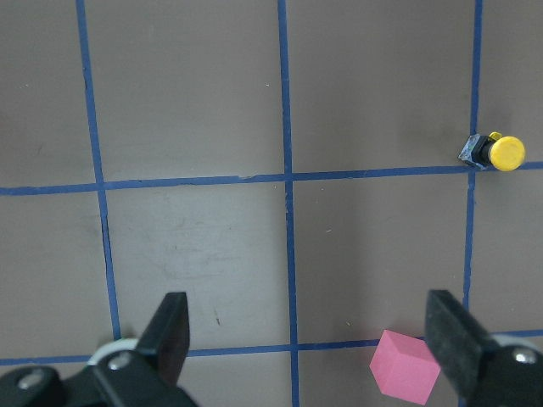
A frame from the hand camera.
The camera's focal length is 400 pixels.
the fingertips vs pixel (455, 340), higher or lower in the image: Higher
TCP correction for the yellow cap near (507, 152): Right: 9 inches and up: 1 inch
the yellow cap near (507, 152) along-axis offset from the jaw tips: 12 inches
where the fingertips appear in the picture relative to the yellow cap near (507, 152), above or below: Below
